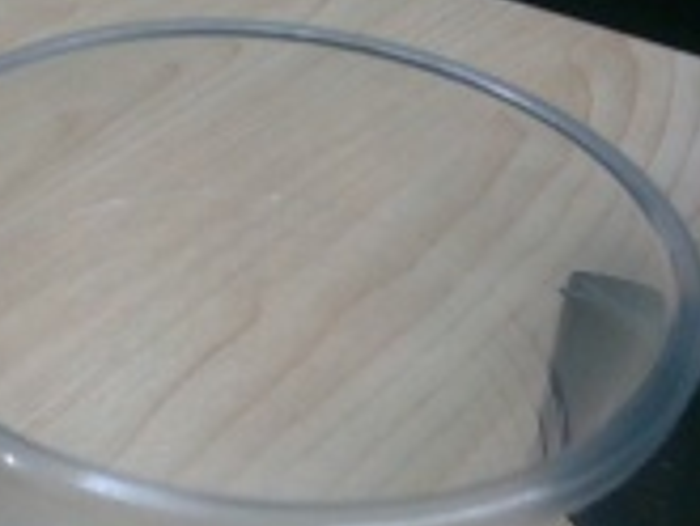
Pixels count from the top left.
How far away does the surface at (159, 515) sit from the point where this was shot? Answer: 6.2 centimeters.
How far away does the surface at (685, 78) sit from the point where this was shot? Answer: 35.3 centimeters.
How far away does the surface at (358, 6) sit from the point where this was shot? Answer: 36.6 centimeters.
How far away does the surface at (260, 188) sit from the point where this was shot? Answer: 13.3 centimeters.
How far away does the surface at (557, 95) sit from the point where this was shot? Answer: 32.8 centimeters.
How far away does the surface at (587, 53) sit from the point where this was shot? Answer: 35.9 centimeters.
